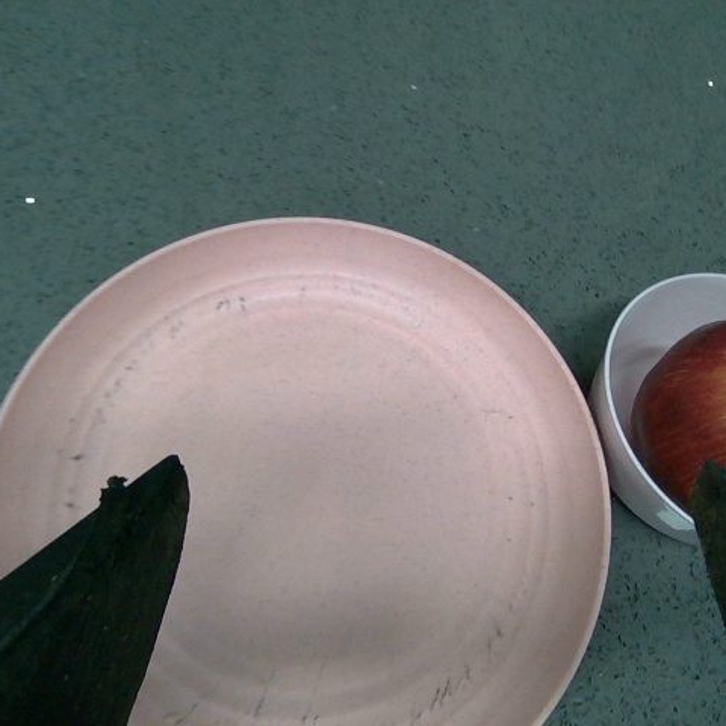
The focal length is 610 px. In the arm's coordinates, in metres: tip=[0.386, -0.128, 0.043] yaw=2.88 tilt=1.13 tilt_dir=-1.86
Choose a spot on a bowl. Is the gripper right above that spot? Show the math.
Bowl: pixel (667, 310)
Where the gripper would land: (368, 641)
Offset right in the picture ≈ 0.124 m
Offset up in the picture ≈ 0.131 m
Picture right, in the arm's axes = (cos(yaw), sin(yaw)) = (cos(2.88), sin(2.88)) = (-0.966, 0.259)
Picture up, in the arm's axes = (-sin(yaw), cos(yaw)) = (-0.259, -0.966)
Move = offset right × picture right + offset up × picture up = 0.124 × (-0.966, 0.259) + 0.131 × (-0.259, -0.966) = (-0.154, -0.094) m
Target = tip + move = (0.386, -0.128) + (-0.154, -0.094) = (0.232, -0.222) m
Length of the move = √((-0.154)² + (-0.094)²) = 0.180 m
Lined up (within 0.02 m)? 0.180 ≥ 0.02, so no
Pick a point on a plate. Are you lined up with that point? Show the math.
Plate: pixel (377, 427)
Where the gripper would land: (368, 641)
Offset right in the picture ≈ 0.001 m
Offset up in the picture ≈ 0.082 m
Picture right, in the arm's axes = (cos(yaw), sin(yaw)) = (cos(2.88), sin(2.88)) = (-0.966, 0.259)
Picture up, in the arm's axes = (-sin(yaw), cos(yaw)) = (-0.259, -0.966)
Move = offset right × picture right + offset up × picture up = 0.001 × (-0.966, 0.259) + 0.082 × (-0.259, -0.966) = (-0.022, -0.079) m
Target = tip + move = (0.386, -0.128) + (-0.022, -0.079) = (0.364, -0.207) m
Length of the move = √((-0.022)² + (-0.079)²) = 0.082 m
Lined up (within 0.02 m)? 0.082 ≥ 0.02, so no
